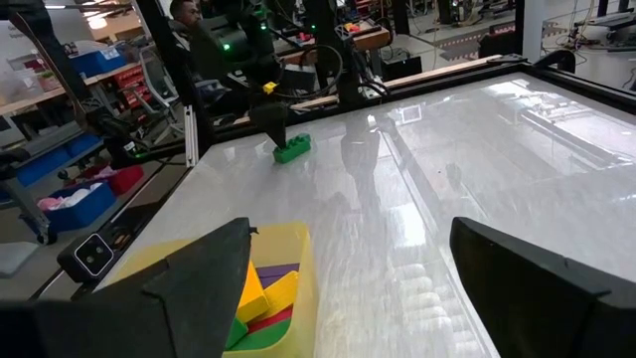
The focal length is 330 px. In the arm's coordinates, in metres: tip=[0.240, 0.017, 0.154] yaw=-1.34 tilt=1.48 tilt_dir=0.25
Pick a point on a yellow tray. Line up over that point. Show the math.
Yellow tray: pixel (281, 243)
Spot straight below the gripper: below the image
Error right in the image ~ -0.071 m
Error up in the image ~ 0.158 m
Image right, in the arm's axes = (cos(yaw), sin(yaw)) = (cos(-1.34), sin(-1.34)) = (0.229, -0.973)
Image up, in the arm's axes = (-sin(yaw), cos(yaw)) = (0.973, 0.229)
Move = error right * image right + error up * image up = -0.071 * (0.229, -0.973) + 0.158 * (0.973, 0.229) = (0.137, 0.105) m
Target = tip + move = (0.240, 0.017) + (0.137, 0.105) = (0.377, 0.122) m
Distance to move = sqrt(0.137**2 + 0.105**2) = 0.173 m
Lined up to begin with (within 0.02 m)? 0.173 >= 0.02, so no
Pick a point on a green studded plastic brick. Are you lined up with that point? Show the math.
Green studded plastic brick: pixel (239, 331)
Spot straight below the gripper: below the image
Error right in the image ~ -0.098 m
Error up in the image ~ 0.074 m
Image right, in the arm's axes = (cos(yaw), sin(yaw)) = (cos(-1.34), sin(-1.34)) = (0.229, -0.973)
Image up, in the arm's axes = (-sin(yaw), cos(yaw)) = (0.973, 0.229)
Move = error right * image right + error up * image up = -0.098 * (0.229, -0.973) + 0.074 * (0.973, 0.229) = (0.050, 0.112) m
Target = tip + move = (0.240, 0.017) + (0.050, 0.112) = (0.290, 0.129) m
Distance to move = sqrt(0.050**2 + 0.112**2) = 0.123 m
Lined up (within 0.02 m)? 0.123 >= 0.02, so no
